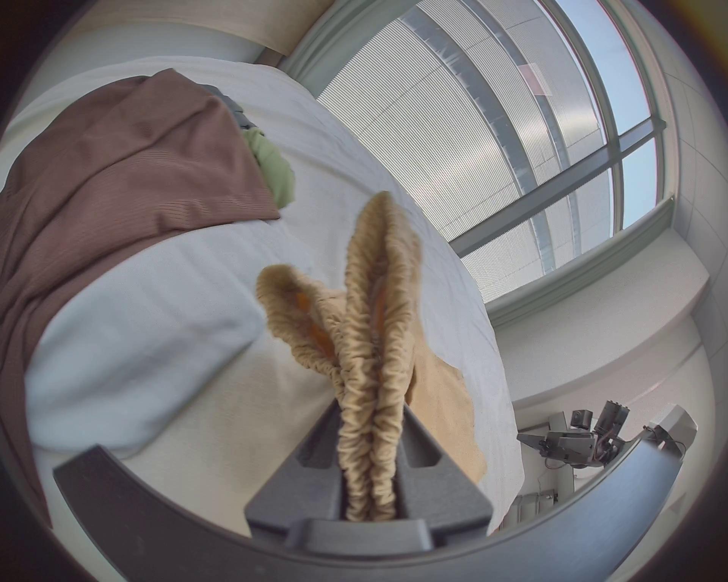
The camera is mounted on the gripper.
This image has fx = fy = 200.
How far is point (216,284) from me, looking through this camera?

11.8 centimeters

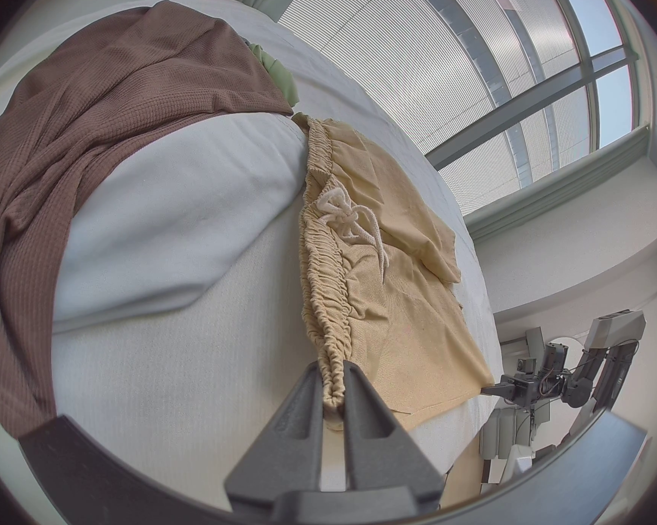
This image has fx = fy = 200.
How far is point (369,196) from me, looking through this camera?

21.8 centimeters

